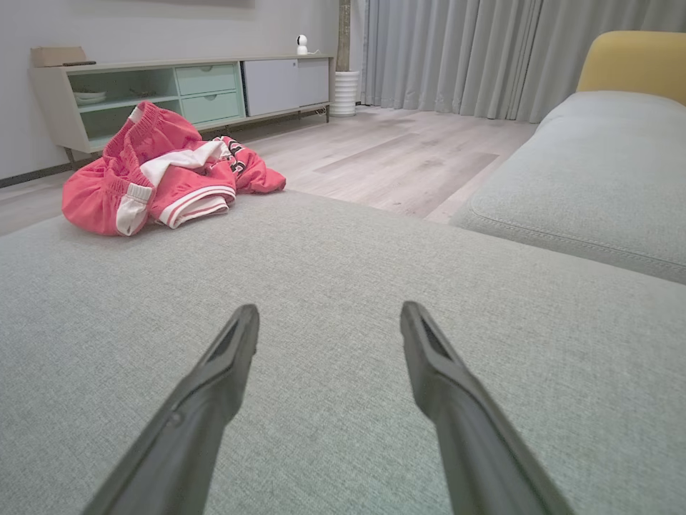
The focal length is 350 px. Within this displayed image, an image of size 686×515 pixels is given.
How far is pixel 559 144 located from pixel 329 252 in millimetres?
742

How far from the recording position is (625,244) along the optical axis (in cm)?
46.2

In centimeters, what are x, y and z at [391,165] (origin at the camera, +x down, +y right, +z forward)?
(-50.6, 26.8, 200.9)

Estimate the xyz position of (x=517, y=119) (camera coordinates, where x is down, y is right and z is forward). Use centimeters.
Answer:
(-126.3, 159.0, 338.2)

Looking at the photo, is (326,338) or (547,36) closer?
(326,338)

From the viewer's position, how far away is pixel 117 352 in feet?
0.73

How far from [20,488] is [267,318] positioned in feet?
0.52

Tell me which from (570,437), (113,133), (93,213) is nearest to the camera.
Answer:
(570,437)

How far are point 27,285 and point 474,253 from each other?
41.2 centimetres

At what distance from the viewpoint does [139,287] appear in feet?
0.93

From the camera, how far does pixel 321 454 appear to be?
0.531 ft

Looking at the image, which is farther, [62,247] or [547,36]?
[547,36]

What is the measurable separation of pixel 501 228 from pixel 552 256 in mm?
181

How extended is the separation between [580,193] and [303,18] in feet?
10.53

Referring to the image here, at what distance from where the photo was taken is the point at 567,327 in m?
0.24

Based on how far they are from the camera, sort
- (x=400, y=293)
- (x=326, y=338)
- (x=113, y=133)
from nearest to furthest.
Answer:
(x=326, y=338), (x=400, y=293), (x=113, y=133)

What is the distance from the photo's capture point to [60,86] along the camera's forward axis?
1.52 m

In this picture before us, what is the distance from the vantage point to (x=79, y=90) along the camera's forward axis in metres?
1.72

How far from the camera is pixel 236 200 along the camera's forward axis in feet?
1.53

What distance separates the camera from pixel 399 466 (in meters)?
0.16

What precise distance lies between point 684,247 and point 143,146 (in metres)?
0.67

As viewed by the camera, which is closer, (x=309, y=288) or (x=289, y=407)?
(x=289, y=407)

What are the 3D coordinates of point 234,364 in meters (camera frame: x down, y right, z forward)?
(0.026, -0.027, 0.083)
